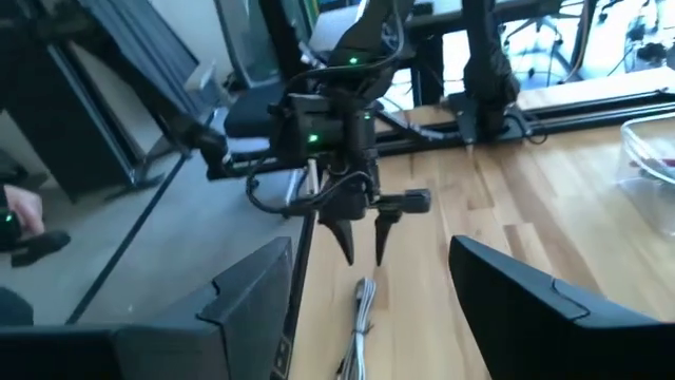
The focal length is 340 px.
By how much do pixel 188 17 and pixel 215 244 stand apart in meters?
2.076

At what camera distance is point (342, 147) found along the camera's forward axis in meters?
0.421

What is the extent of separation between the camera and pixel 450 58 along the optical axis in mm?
1008

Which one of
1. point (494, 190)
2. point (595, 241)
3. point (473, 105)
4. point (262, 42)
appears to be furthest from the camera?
point (262, 42)

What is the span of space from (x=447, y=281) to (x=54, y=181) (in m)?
3.678

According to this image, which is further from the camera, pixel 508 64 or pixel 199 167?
pixel 199 167

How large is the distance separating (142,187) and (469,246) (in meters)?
3.008

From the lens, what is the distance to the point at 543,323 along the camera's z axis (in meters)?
0.064

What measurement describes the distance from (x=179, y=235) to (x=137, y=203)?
0.683 m

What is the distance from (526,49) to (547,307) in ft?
11.548

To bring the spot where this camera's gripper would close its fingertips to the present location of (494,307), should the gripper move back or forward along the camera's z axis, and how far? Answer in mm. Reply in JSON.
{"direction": "back", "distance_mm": 29}

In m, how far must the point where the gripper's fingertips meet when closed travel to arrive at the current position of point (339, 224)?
0.337

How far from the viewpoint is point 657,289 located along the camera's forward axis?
0.420m

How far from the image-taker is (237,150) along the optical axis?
83.9cm

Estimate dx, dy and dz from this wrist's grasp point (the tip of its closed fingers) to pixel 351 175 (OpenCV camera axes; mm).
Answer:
(-2, -36, 276)

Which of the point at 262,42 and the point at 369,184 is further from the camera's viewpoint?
the point at 262,42

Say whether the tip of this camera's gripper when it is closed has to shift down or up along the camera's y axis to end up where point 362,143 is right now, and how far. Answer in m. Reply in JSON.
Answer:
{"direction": "up", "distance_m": 0.078}

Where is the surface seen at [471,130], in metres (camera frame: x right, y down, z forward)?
(0.264, -0.126, 0.703)

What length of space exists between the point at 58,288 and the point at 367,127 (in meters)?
2.404

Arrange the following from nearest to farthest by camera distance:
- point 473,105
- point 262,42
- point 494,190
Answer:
point 494,190 < point 473,105 < point 262,42

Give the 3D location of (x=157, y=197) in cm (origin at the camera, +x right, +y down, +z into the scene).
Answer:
(-135.3, 4.6, 246.8)

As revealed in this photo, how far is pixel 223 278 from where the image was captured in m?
0.075

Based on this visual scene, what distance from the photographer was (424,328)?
44.9cm

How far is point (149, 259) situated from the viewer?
6.523 ft

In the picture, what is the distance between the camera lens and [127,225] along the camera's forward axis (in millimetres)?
2311

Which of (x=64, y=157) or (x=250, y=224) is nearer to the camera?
(x=250, y=224)

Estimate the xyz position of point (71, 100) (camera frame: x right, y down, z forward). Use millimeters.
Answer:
(-1787, -594, 2211)
